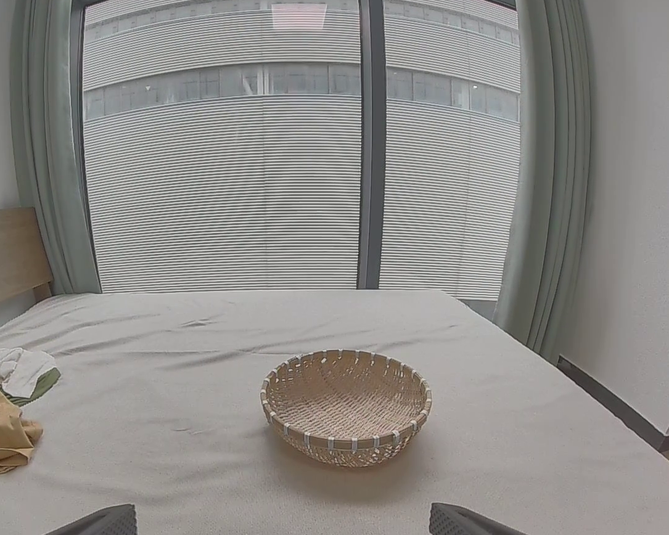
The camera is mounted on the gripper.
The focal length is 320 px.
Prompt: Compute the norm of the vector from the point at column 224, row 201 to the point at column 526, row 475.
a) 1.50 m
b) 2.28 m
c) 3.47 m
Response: a

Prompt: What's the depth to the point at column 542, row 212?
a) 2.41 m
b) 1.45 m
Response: b

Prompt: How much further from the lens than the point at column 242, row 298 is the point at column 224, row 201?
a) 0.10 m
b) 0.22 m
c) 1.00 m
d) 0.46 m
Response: b

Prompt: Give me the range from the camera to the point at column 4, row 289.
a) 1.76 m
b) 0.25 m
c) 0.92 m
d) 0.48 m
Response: c

